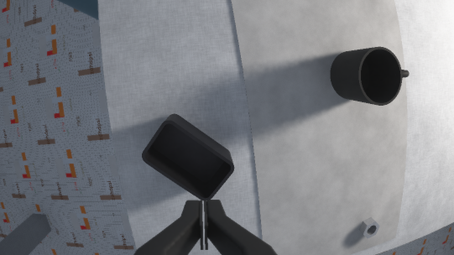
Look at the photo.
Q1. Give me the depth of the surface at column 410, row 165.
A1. Depth: 37.3 cm.

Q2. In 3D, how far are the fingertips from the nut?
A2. About 40.8 cm from the nut.

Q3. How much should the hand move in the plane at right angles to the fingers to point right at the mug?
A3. Move 25.4 cm right and 9.3 cm up.

